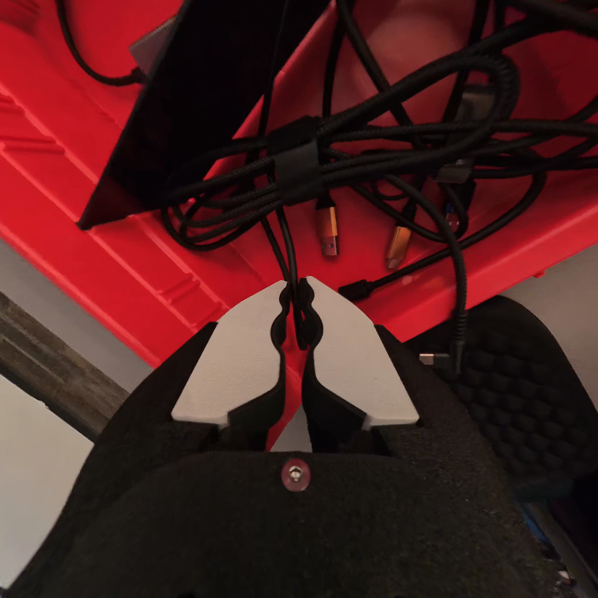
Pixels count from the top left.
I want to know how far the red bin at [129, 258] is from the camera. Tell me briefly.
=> Roughly 12.3 cm from the viewpoint.
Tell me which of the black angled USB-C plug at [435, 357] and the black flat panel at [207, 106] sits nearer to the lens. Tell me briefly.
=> The black flat panel is in front.
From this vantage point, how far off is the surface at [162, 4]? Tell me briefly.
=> It's roughly 13.4 cm from the lens.
